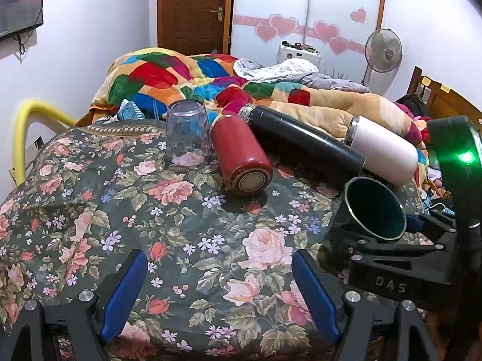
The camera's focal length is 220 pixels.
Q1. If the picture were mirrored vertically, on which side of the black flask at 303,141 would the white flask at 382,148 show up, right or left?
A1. Right

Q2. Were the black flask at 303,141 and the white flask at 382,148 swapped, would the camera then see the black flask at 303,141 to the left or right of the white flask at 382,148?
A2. Right

